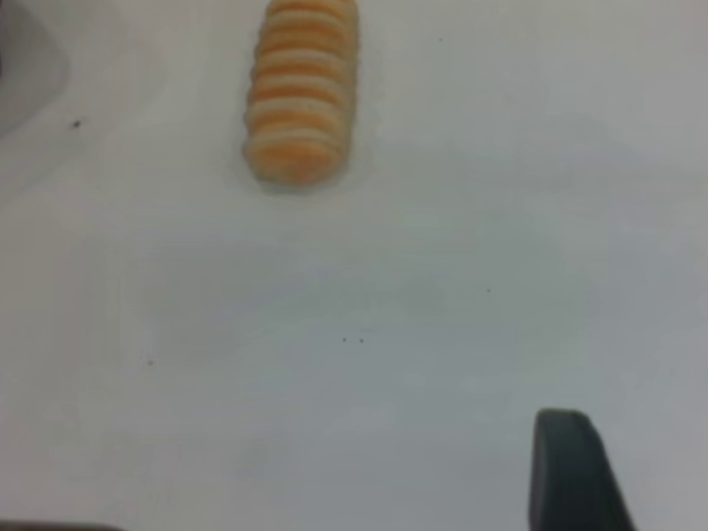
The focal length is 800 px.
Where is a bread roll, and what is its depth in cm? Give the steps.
Location: (301, 81)
Endpoints: (252, 73), (356, 89)
Size in the image = sqrt((356 - 252)**2 + (89 - 73)**2) = 105 px
Actual size ~ 6.4 cm
Distance = focal length * actual size / size in the image = 800 * 6.4 / 105 = 48.8 cm
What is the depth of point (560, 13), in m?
0.547
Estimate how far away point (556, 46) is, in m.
0.534
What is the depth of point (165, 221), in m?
0.478
